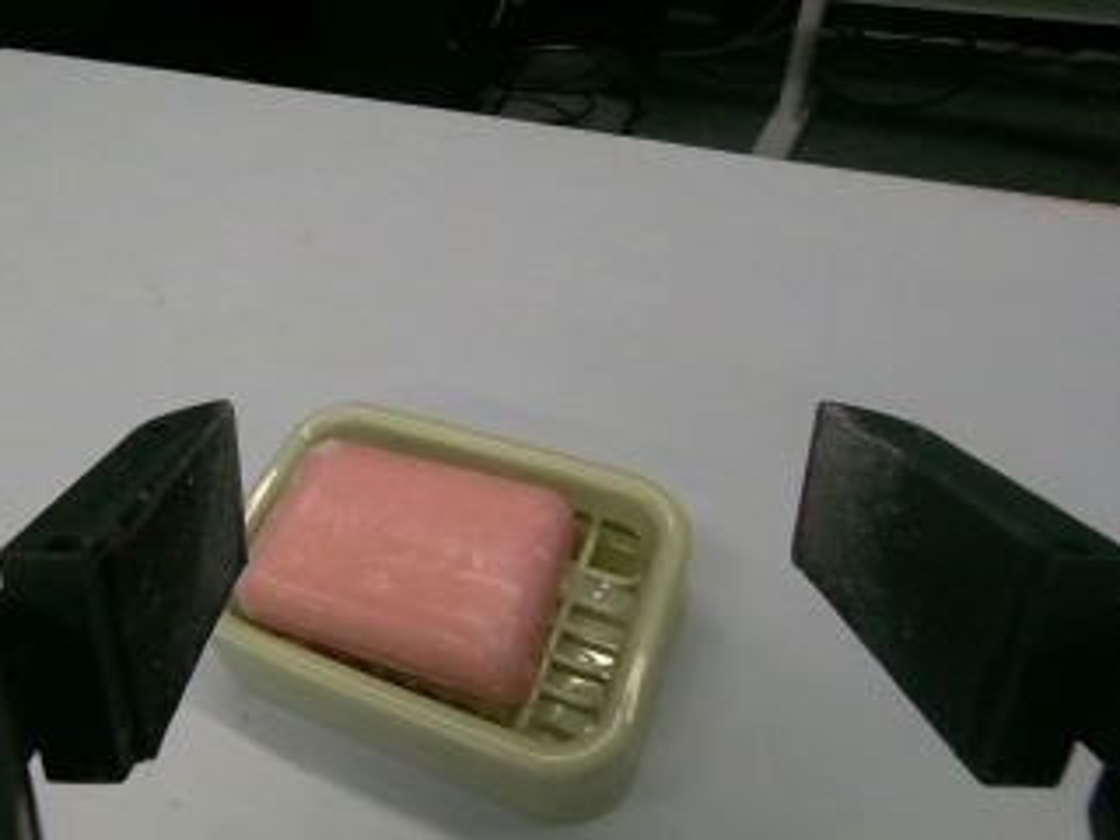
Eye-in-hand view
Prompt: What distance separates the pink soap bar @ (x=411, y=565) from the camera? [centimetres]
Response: Depth: 18.8 centimetres.

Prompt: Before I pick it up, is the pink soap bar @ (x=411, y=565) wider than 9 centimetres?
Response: nope

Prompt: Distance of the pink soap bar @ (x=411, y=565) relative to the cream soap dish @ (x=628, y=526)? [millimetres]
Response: It's about 63 millimetres.

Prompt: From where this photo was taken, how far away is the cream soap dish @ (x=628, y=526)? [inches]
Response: 8.3 inches or so.

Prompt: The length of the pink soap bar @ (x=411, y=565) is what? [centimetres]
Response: 7.6 centimetres or so.

